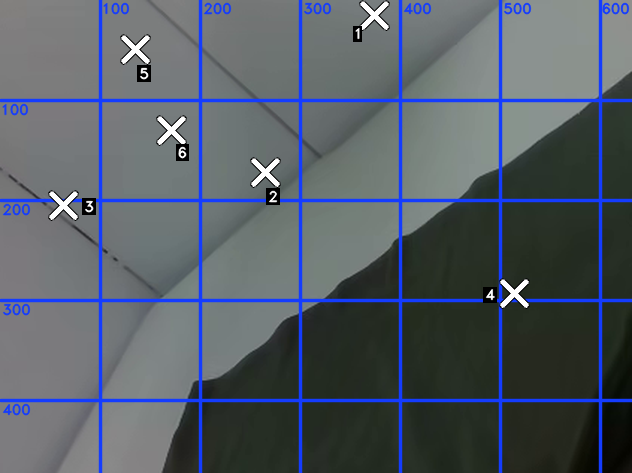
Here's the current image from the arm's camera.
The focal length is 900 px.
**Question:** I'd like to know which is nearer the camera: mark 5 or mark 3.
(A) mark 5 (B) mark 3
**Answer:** A

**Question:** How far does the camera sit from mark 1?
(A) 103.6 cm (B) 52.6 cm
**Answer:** A

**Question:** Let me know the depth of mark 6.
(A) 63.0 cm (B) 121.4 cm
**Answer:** B

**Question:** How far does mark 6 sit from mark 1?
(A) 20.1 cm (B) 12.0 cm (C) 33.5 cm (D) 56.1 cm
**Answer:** C

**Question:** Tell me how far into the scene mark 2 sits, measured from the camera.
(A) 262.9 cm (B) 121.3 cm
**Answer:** B

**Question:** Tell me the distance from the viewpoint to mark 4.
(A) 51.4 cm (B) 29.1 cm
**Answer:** A

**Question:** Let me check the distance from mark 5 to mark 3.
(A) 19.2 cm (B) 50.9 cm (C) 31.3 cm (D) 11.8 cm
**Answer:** C

